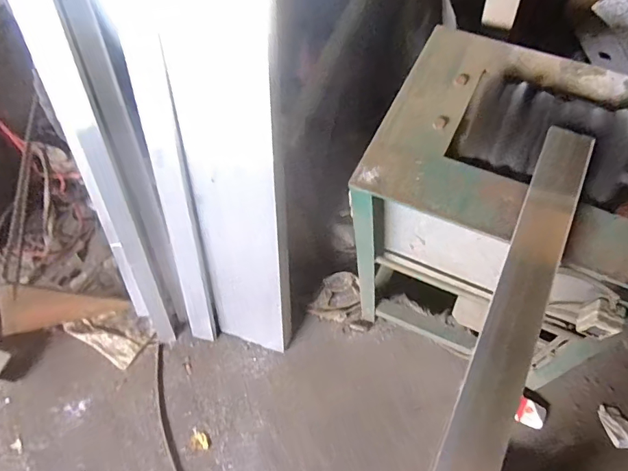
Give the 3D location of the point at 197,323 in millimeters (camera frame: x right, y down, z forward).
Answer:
(-364, 280, 1487)

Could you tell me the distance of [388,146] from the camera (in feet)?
2.868

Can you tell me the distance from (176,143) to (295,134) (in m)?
0.355

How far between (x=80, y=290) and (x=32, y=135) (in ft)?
1.822

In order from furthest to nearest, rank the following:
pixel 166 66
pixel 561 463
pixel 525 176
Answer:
pixel 561 463 > pixel 166 66 > pixel 525 176

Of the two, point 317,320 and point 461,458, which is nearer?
point 461,458

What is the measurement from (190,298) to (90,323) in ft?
1.327

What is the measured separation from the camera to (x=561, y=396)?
1.273 m

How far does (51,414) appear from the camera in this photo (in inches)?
57.75

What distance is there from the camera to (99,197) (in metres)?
1.194

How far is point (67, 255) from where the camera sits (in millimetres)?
1777

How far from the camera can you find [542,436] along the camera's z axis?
4.066 ft

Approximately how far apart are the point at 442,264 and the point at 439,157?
28.2cm

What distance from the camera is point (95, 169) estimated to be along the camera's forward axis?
1145mm

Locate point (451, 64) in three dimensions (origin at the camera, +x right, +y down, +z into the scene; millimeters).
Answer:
(311, -382, 951)

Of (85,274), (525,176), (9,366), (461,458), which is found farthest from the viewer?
(85,274)

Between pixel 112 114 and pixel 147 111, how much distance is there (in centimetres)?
11.2

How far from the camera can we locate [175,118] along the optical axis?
1069mm

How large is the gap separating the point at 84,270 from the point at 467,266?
137.8cm

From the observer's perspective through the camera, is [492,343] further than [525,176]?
No

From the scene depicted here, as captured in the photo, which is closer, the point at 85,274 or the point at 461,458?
the point at 461,458

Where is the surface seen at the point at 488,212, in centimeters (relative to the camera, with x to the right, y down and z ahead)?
(31.9, -4.2, 76.9)

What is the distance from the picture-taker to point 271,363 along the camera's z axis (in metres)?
1.447
